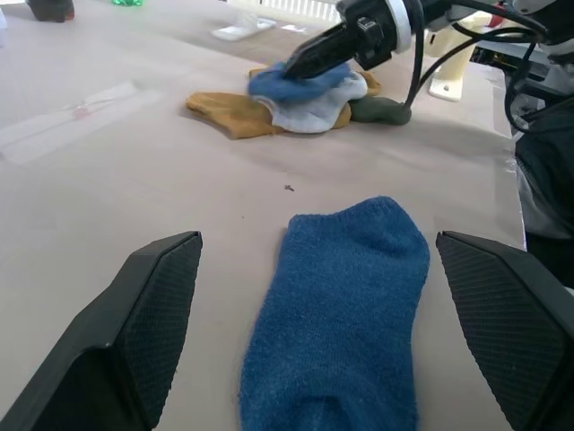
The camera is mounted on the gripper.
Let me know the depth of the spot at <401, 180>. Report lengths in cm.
29.5 centimetres
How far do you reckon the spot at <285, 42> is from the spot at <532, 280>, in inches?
24.2 inches
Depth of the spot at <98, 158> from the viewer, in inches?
10.5 inches
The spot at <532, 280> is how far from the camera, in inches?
2.7 inches
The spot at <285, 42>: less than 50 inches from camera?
yes
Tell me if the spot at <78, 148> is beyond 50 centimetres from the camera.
no
